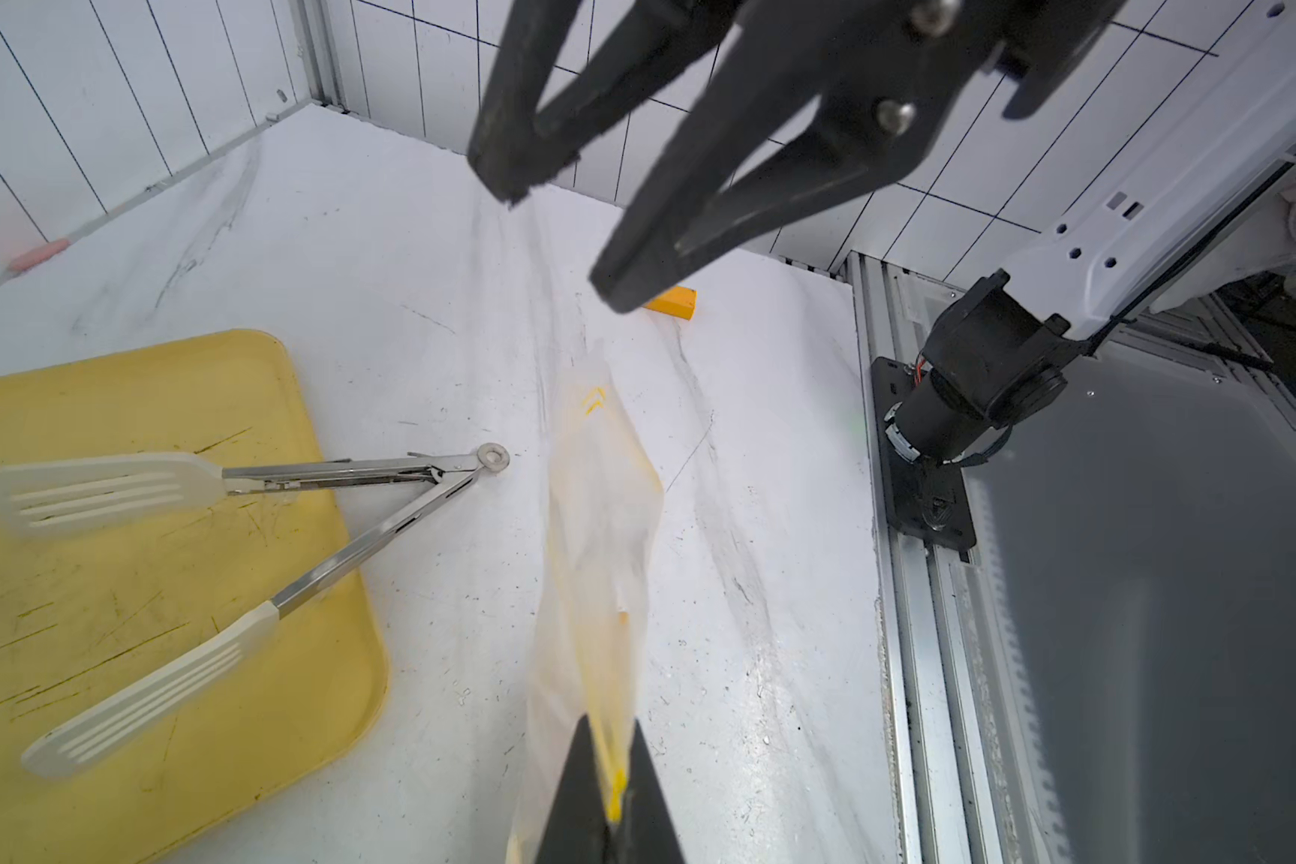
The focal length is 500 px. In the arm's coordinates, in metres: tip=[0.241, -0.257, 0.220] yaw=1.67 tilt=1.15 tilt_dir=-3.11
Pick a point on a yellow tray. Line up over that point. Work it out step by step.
Yellow tray: pixel (2, 630)
Spot straight below the gripper: (598, 736)
Error right in the picture ≈ -0.273 m
Error up in the picture ≈ 0.072 m
Picture right, in the arm's axes = (cos(yaw), sin(yaw)) = (cos(1.67), sin(1.67)) = (-0.099, 0.995)
Picture up, in the arm's axes = (-sin(yaw), cos(yaw)) = (-0.995, -0.099)
Move = error right * picture right + error up * picture up = -0.273 * (-0.099, 0.995) + 0.072 * (-0.995, -0.099) = (-0.045, -0.279) m
New position = tip + move = (0.241, -0.257) + (-0.045, -0.279) = (0.196, -0.536) m
Distance to move = sqrt((-0.045)^2 + (-0.279)^2) = 0.283 m
Lined up to begin with (within 0.02 m)? 0.283 >= 0.02, so no
